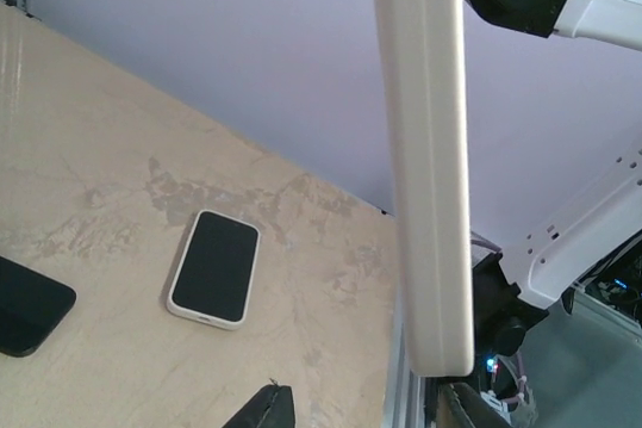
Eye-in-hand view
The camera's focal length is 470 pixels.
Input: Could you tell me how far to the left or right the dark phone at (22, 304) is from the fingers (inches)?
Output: Left by 10.6 in.
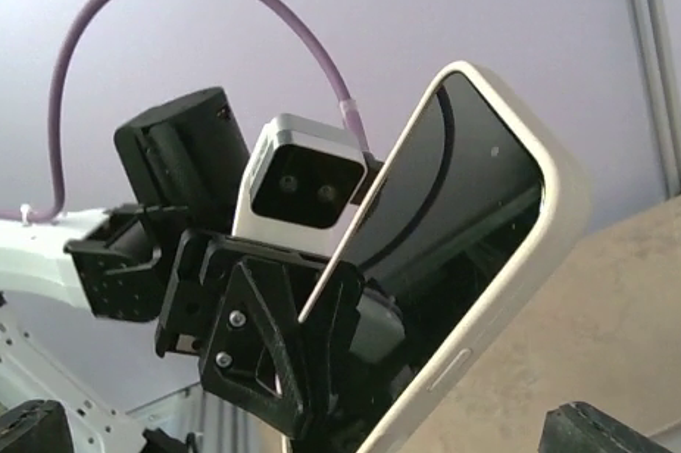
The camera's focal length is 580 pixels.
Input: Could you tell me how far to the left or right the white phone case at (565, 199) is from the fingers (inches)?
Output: Right by 2.1 in.
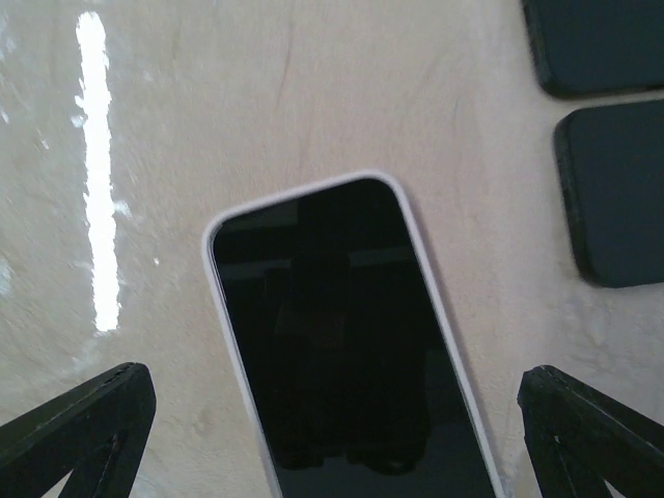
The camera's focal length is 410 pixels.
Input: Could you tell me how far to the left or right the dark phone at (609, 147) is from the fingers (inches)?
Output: Right by 4.2 in.
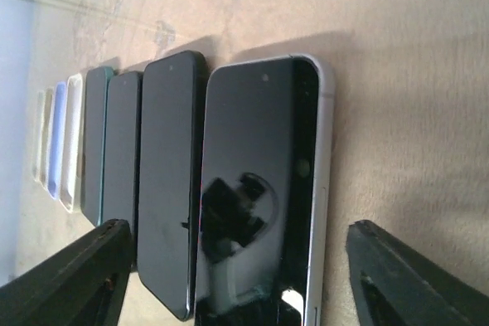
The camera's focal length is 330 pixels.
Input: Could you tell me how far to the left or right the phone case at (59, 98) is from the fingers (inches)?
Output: Left by 10.0 in.
